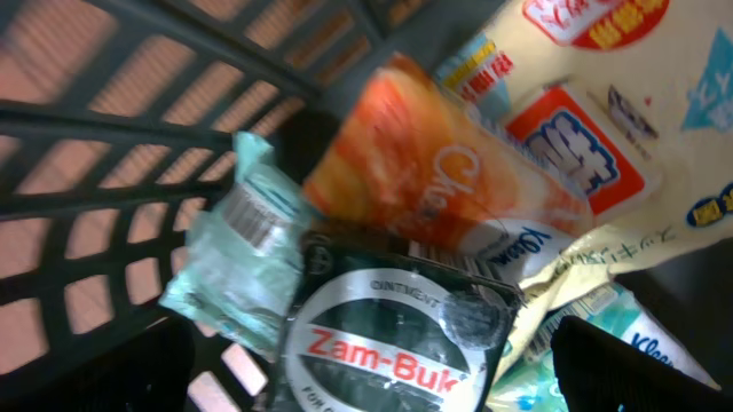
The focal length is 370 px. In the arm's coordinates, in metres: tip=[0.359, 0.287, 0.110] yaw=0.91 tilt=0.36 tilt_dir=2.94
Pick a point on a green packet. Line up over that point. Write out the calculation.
Green packet: pixel (397, 325)
Going straight down, the gripper lands at: (370, 323)
Error right in the image ≈ 0.007 m
Error up in the image ≈ 0.001 m
Image right, in the arm's axes = (cos(yaw), sin(yaw)) = (cos(0.91), sin(0.91)) = (0.614, 0.790)
Image up, in the arm's axes = (-sin(yaw), cos(yaw)) = (-0.790, 0.614)
Move = error right · image right + error up · image up = 0.007 · (0.614, 0.790) + 0.001 · (-0.790, 0.614) = (0.004, 0.006) m
New position = tip + move = (0.359, 0.287) + (0.004, 0.006) = (0.363, 0.293) m
Distance to move = √(0.004² + 0.006²) = 0.007 m
Lined up already (within 0.02 m)? 0.007 < 0.02, so yes
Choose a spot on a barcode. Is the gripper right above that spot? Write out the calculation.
Barcode: pixel (255, 222)
Going straight down, the gripper lands at: (370, 323)
Error right in the image ≈ -0.048 m
Error up in the image ≈ 0.022 m
Image right, in the arm's axes = (cos(yaw), sin(yaw)) = (cos(0.91), sin(0.91)) = (0.614, 0.790)
Image up, in the arm's axes = (-sin(yaw), cos(yaw)) = (-0.790, 0.614)
Move = error right · image right + error up · image up = -0.048 · (0.614, 0.790) + 0.022 · (-0.790, 0.614) = (-0.047, -0.024) m
New position = tip + move = (0.359, 0.287) + (-0.047, -0.024) = (0.312, 0.263) m
Distance to move = √((-0.047)² + (-0.024)²) = 0.053 m
Lined up (within 0.02 m)? 0.053 ≥ 0.02, so no
